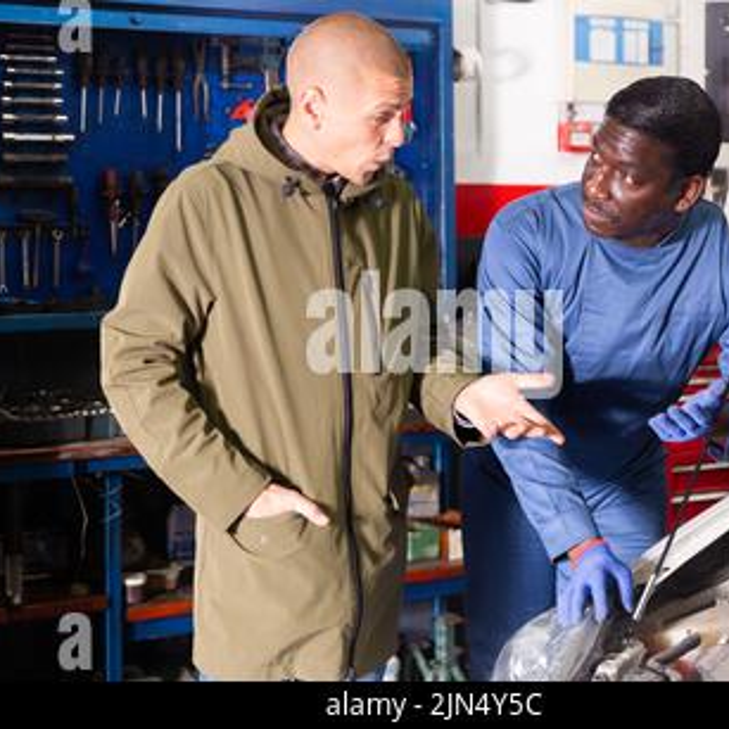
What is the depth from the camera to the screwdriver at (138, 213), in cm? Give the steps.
Opposite edges: (135, 171), (135, 246)
True size parallel to the image plane: about 16.4 cm
Size in pixels = 246 - 171 = 75 px
Focal length: about 1280 px
Depth = focal length * true size / size in pixels = 1280 * 16.4 / 75 = 279.9 cm
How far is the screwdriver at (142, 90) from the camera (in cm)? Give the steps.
Opposite edges: (142, 52), (142, 120)
True size parallel to the image plane: about 15.0 cm
Size in pixels = 120 - 52 = 68 px
Depth = focal length * true size / size in pixels = 1280 * 15.0 / 68 = 282.4 cm
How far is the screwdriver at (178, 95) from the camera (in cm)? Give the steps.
Opposite edges: (179, 51), (179, 152)
True size parallel to the image plane: about 22.6 cm
Size in pixels = 152 - 51 = 101 px
Depth = focal length * true size / size in pixels = 1280 * 22.6 / 101 = 286.4 cm
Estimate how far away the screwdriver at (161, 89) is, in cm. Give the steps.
Opposite edges: (161, 56), (160, 132)
True size parallel to the image plane: about 17.1 cm
Size in pixels = sqrt((161 - 160)^2 + (132 - 56)^2) = 76 px
Depth = focal length * true size / size in pixels = 1280 * 17.1 / 76 = 288.0 cm
